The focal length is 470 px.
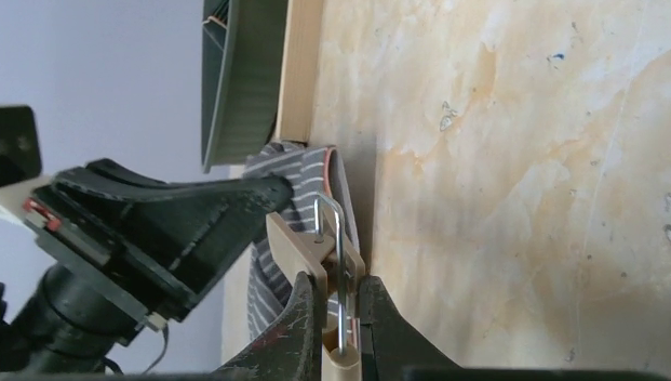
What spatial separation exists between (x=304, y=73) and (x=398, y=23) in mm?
137

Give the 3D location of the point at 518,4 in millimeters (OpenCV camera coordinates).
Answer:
(60, -61, 153)

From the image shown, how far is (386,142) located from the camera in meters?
0.239

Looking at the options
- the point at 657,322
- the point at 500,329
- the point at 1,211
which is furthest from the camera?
the point at 1,211

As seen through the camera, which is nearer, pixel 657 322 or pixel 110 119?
pixel 657 322

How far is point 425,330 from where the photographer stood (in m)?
0.190

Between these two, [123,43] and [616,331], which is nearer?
[616,331]

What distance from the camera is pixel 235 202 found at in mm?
256

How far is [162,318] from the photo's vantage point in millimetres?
247

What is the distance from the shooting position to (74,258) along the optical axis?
24.5cm

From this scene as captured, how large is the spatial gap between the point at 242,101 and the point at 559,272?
1.156ft

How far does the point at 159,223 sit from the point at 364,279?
162 mm

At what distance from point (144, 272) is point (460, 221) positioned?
174 millimetres

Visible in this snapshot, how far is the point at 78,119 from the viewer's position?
77.7 centimetres

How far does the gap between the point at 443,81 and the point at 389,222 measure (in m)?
0.072

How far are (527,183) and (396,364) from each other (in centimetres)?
8.8

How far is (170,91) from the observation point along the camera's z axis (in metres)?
0.828

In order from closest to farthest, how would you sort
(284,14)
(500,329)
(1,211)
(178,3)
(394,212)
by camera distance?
1. (500,329)
2. (394,212)
3. (1,211)
4. (284,14)
5. (178,3)

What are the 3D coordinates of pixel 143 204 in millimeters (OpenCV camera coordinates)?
(-102, 8, 254)

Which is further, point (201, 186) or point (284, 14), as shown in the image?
point (284, 14)

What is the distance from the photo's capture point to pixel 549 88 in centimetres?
13.6

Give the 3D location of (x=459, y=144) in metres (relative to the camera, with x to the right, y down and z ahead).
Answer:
(0.048, -0.017, 0.178)

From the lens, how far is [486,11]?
0.552ft
